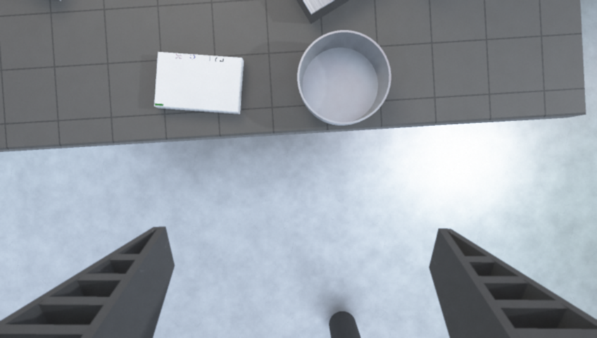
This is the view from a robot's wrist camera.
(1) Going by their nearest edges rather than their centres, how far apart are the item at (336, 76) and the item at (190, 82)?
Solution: 5.4 centimetres.
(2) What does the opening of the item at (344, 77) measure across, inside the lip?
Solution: 7.6 centimetres.
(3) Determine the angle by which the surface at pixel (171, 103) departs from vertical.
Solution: 88 deg.
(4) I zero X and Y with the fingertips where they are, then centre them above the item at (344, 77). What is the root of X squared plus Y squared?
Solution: 10.1 centimetres.
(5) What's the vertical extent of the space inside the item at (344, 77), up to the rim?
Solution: 3.4 centimetres.
